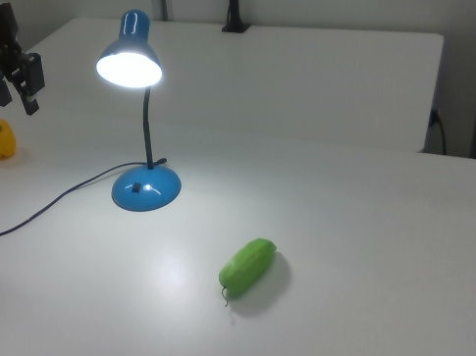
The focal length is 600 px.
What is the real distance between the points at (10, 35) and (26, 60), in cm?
4.0
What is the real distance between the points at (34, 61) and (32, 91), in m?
0.047
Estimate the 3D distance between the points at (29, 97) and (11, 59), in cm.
6.7
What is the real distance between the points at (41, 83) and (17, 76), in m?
0.036
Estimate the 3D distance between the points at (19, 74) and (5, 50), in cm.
4.6
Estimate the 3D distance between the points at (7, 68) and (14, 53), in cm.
2.7
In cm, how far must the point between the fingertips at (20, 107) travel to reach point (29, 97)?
5.3
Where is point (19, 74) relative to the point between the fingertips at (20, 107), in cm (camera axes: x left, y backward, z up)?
-1.3, 5.9, 4.4
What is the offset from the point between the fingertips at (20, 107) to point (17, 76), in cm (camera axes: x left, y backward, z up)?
-1.1, 6.3, 3.9
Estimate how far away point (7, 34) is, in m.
0.811
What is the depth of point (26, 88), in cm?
85.2
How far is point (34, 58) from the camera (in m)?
0.824
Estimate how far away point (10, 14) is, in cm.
81.3
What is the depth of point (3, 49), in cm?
82.4
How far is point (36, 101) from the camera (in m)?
0.886
